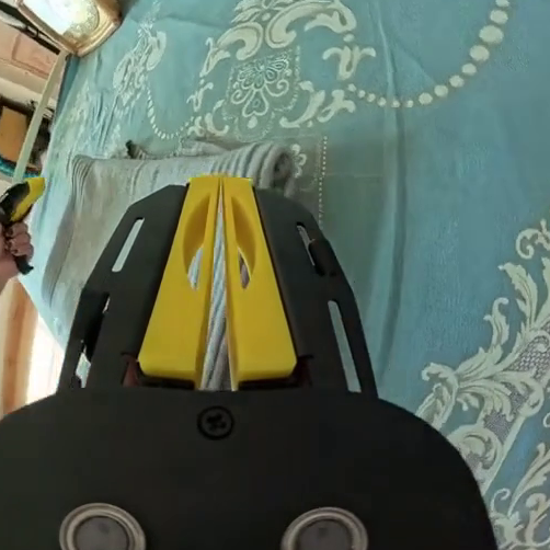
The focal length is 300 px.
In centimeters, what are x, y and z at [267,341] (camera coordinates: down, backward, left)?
(1.5, -7.2, 0.1)

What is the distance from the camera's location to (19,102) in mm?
1491

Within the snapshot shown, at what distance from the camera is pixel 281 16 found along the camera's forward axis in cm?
27.4

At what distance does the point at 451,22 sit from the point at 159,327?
29.3cm

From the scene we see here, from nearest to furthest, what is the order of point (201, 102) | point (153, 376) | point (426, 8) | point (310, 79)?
point (153, 376)
point (426, 8)
point (310, 79)
point (201, 102)

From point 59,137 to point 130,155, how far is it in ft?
1.93

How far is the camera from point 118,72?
20.99 inches

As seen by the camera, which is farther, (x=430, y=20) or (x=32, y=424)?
(x=430, y=20)

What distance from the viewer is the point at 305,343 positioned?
7.3cm

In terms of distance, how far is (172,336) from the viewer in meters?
0.07

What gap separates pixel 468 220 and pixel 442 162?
0.146 ft

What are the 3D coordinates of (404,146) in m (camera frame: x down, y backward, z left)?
(-0.089, -0.208, -0.102)

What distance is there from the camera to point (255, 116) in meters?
0.29

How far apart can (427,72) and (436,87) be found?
0.02 meters

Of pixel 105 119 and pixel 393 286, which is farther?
pixel 105 119

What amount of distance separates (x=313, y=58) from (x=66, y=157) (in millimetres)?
762

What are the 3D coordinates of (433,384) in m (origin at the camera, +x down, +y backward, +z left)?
(0.077, -0.193, -0.106)

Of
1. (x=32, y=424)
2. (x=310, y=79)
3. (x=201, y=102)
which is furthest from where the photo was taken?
(x=201, y=102)

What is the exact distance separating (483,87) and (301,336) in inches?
8.89

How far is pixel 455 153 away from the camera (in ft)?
0.61

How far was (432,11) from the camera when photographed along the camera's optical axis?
0.18 m

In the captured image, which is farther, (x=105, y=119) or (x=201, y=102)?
(x=105, y=119)

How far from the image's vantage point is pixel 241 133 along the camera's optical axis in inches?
12.04
